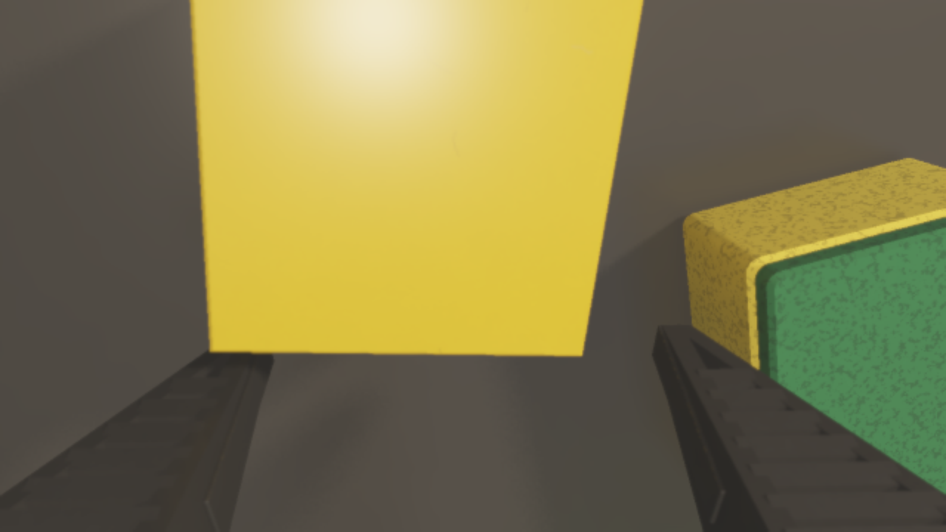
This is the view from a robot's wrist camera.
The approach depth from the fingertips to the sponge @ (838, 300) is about 0.011 m.
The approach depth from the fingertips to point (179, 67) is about 0.043 m.
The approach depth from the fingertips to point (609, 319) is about 0.040 m.
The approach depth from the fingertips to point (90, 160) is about 0.037 m.
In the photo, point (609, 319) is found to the right of the gripper.
